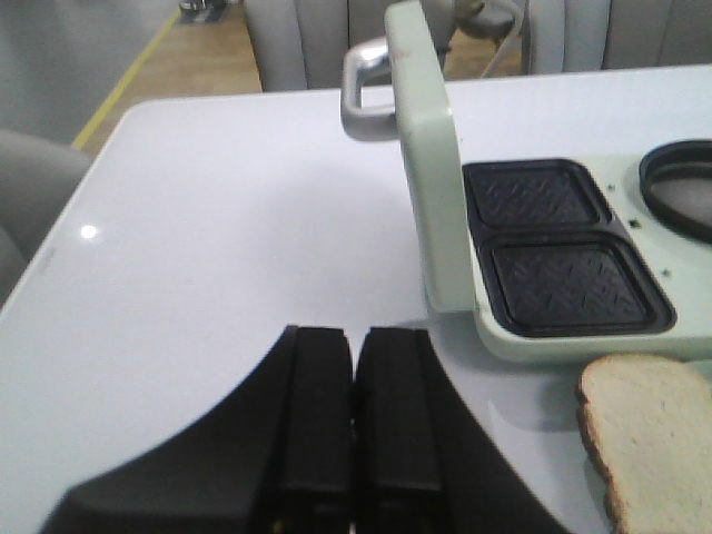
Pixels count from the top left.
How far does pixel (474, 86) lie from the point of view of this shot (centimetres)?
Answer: 88.0 cm.
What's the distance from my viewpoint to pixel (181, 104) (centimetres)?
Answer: It's 88.0 cm away.
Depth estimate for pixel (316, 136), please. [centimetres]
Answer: Its depth is about 78.0 cm.
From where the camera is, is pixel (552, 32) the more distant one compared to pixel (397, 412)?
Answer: Yes
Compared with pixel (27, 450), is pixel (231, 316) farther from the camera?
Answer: Yes
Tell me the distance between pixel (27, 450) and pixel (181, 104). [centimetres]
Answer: It comes to 59.4 cm.
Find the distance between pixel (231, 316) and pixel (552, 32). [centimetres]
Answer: The distance is about 105.0 cm.
